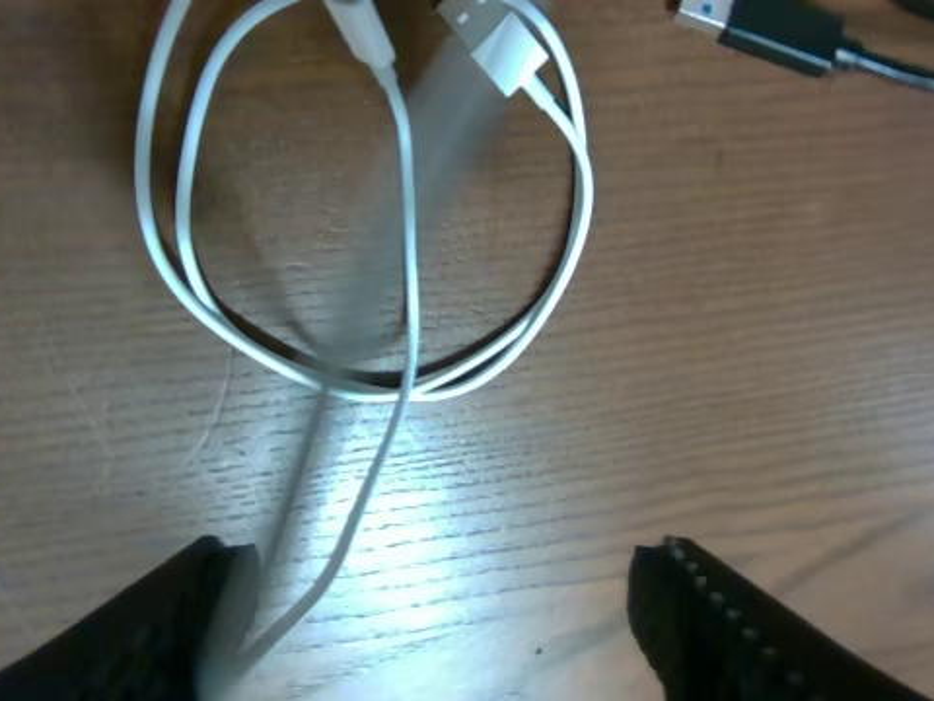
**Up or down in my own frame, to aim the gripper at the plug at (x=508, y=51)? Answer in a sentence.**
In gripper coordinates, pointing straight at the plug at (x=508, y=51) requires the gripper to move up.

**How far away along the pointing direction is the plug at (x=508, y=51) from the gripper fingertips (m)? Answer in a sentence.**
In the gripper's forward direction, the gap from the tips to the plug at (x=508, y=51) measures 0.093 meters.

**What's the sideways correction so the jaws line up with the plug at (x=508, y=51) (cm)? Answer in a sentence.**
Compared with the fingertips, the plug at (x=508, y=51) sits off to the side by 1.5 centimeters to the right.

